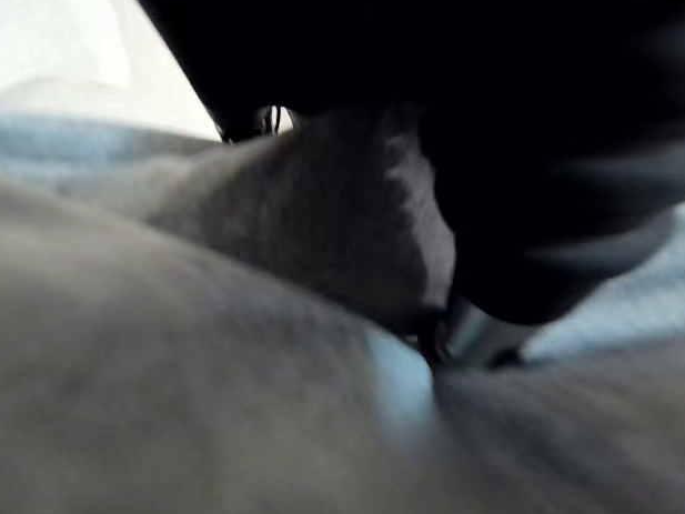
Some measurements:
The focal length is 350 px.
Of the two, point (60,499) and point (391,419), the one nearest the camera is point (60,499).
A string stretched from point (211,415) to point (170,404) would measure 0.4 in.
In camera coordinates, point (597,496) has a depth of 2.8 in.
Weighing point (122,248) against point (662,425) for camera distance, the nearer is point (662,425).
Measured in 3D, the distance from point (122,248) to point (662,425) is 6.1 in.
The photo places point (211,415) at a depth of 3.2 in.
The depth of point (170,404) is 3.2 in.
